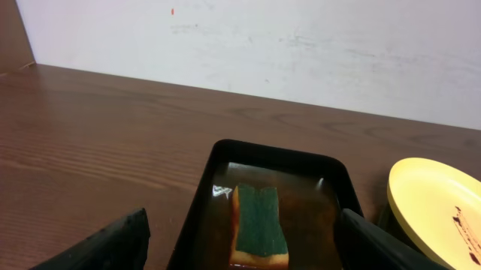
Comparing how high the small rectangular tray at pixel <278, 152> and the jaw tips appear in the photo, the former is higher.
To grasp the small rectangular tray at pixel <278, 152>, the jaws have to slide right.
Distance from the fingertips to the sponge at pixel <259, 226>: 16.2 cm.
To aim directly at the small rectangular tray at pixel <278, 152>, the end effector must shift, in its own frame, down.
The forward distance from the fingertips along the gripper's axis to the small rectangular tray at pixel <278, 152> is 23.6 cm.
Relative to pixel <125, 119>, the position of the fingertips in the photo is lower.
